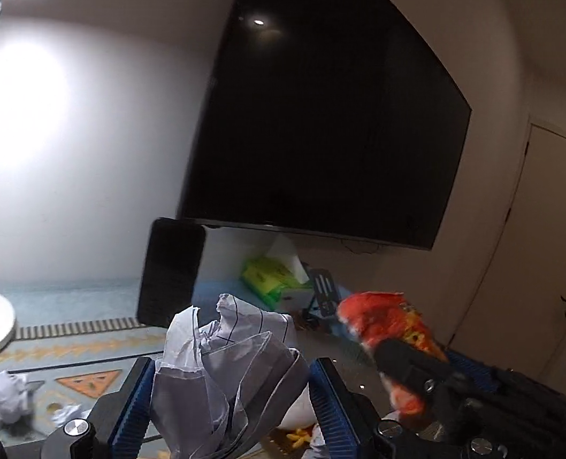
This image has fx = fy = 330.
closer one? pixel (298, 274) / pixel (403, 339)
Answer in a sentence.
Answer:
Looking at pixel (298, 274) and pixel (403, 339), what sits nearer the lens is pixel (403, 339).
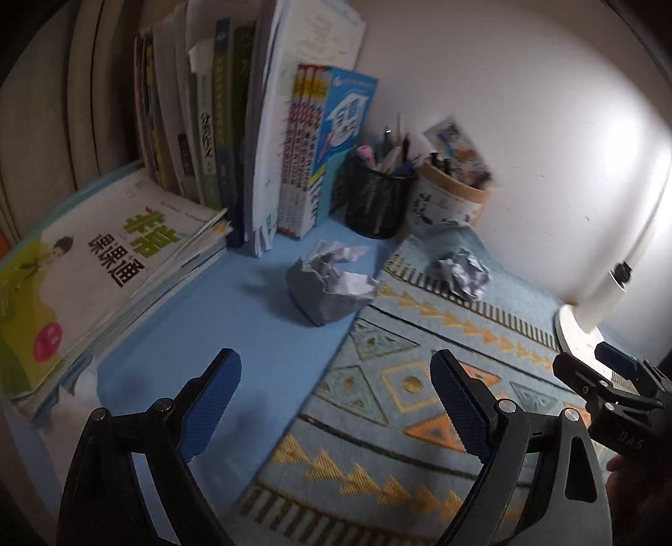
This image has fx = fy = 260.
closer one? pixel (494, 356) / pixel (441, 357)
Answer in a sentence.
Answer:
Looking at pixel (494, 356) and pixel (441, 357), what sits nearer the lens is pixel (441, 357).
